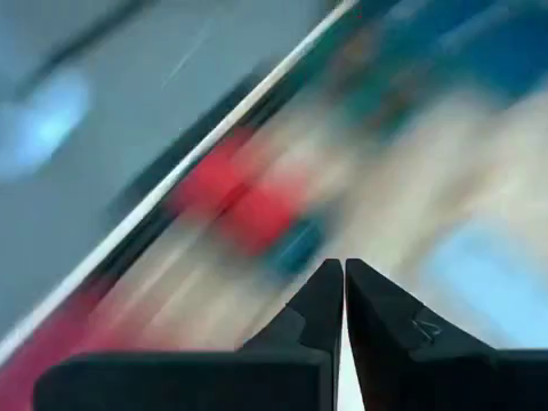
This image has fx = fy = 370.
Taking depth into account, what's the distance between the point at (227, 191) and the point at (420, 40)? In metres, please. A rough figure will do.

0.31 metres

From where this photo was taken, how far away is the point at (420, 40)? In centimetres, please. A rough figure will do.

45 centimetres

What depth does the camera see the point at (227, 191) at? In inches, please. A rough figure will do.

16 inches

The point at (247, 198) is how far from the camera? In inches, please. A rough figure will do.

16 inches

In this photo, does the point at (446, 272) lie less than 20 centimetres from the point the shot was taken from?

No

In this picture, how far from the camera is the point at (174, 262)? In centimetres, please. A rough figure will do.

38 centimetres

